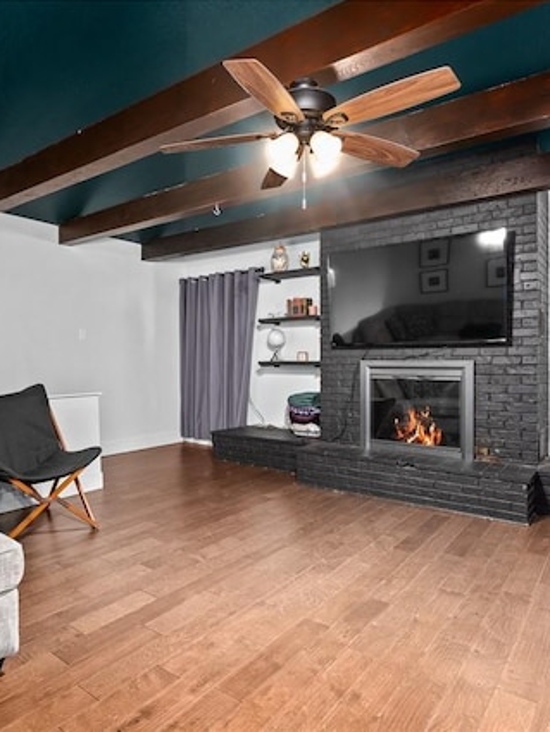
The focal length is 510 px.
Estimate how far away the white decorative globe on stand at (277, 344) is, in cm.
541.4
